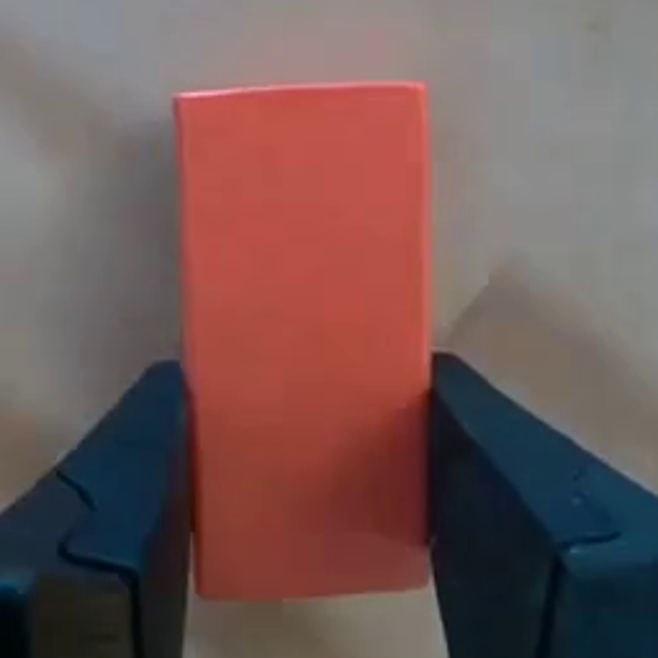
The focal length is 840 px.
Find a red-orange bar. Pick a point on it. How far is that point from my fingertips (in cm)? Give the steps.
Where the fingertips would meet: at (298, 397), depth ~ 10.9 cm
Red-orange bar: at (299, 155), depth ~ 9.0 cm
Forward = object depth - fingertip depth = 9.0 - 10.9 = -1.9 cm
Right of the fingertips ~ -0.2 cm
Down from the fingertips ~ -2.9 cm
Distance = sqrt(forward**2 + right**2 + down**2) = sqrt((-1.9)**2 + (-0.2)**2 + (-2.9)**2) = 3.5 cm
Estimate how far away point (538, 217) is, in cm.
10.4
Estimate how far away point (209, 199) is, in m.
0.091
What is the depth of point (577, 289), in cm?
10.5
